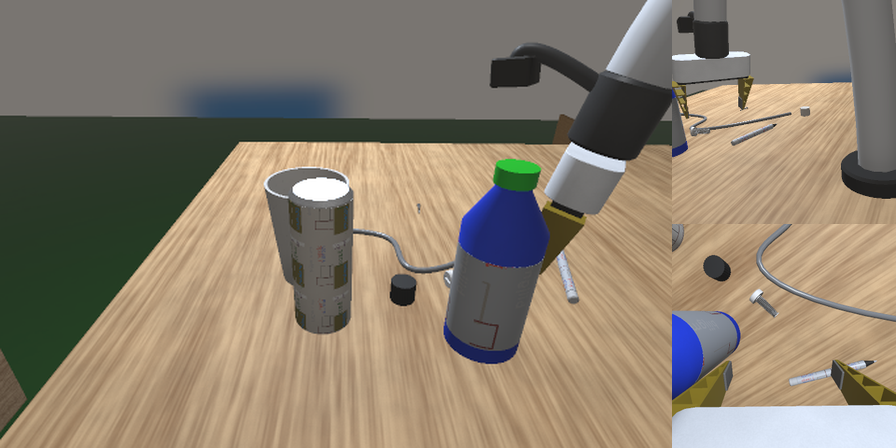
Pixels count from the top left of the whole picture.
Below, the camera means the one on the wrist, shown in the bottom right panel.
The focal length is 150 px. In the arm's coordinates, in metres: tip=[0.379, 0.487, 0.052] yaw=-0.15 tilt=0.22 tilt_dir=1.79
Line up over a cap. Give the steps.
Cap: pixel (717, 268)
Spot straight below the gripper: (782, 352)
Gap right in the image ≈ -0.074 m
Gap up in the image ≈ 0.103 m
Image right, in the arm's axes = (cos(yaw), sin(yaw)) = (cos(-0.15), sin(-0.15)) = (0.989, -0.149)
Image up, in the arm's axes = (-sin(yaw), cos(yaw)) = (0.149, 0.989)
Move = gap right × image right + gap up × image up = -0.074 × (0.989, -0.149) + 0.103 × (0.149, 0.989) = (-0.058, 0.113) m
New position = tip + move = (0.379, 0.487) + (-0.058, 0.113) = (0.321, 0.600) m
Length of the move = √((-0.058)² + 0.113²) = 0.127 m
Already lined up (within 0.02 m)? 0.127 ≥ 0.02, so no
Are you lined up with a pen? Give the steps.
Pen: pixel (827, 373)
Spot straight below the gripper: (782, 352)
Gap right in the image ≈ 0.057 m
Gap up in the image ≈ -0.024 m
Image right, in the arm's axes = (cos(yaw), sin(yaw)) = (cos(-0.15), sin(-0.15)) = (0.989, -0.149)
Image up, in the arm's axes = (-sin(yaw), cos(yaw)) = (0.149, 0.989)
Move = gap right × image right + gap up × image up = 0.057 × (0.989, -0.149) + (-0.024) × (0.149, 0.989) = (0.053, -0.032) m
New position = tip + move = (0.379, 0.487) + (0.053, -0.032) = (0.432, 0.455) m
Length of the move = √(0.053² + (-0.032)²) = 0.062 m
Lined up (within 0.02 m)? 0.062 ≥ 0.02, so no
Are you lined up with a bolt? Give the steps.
Bolt: pixel (763, 302)
Spot straight below the gripper: (782, 352)
Gap right in the image ≈ -0.023 m
Gap up in the image ≈ 0.064 m
Image right, in the arm's axes = (cos(yaw), sin(yaw)) = (cos(-0.15), sin(-0.15)) = (0.989, -0.149)
Image up, in the arm's axes = (-sin(yaw), cos(yaw)) = (0.149, 0.989)
Move = gap right × image right + gap up × image up = -0.023 × (0.989, -0.149) + 0.064 × (0.149, 0.989) = (-0.013, 0.067) m
New position = tip + move = (0.379, 0.487) + (-0.013, 0.067) = (0.366, 0.554) m
Length of the move = √((-0.013)² + 0.067²) = 0.068 m
Lined up (within 0.02 m)? 0.068 ≥ 0.02, so no
